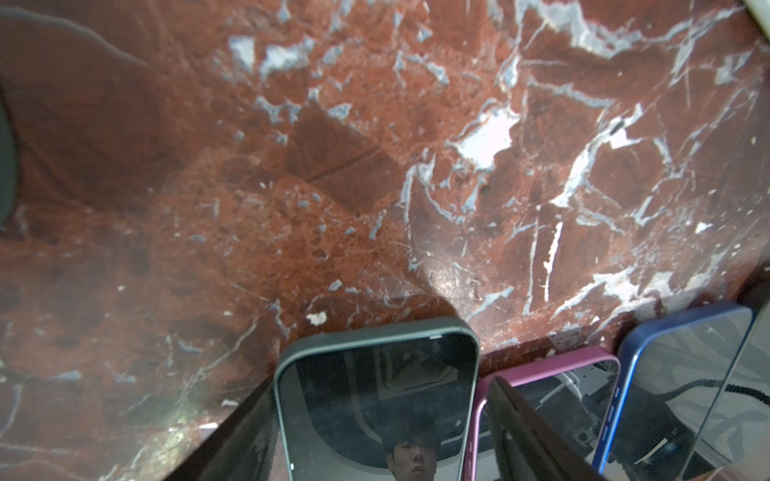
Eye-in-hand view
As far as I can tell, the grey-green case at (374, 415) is 97 millimetres from the camera.
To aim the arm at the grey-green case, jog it 3 millimetres to the left and 9 millimetres down.
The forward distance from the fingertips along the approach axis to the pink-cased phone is 14 millimetres.
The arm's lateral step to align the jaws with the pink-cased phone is 70 millimetres to the right.
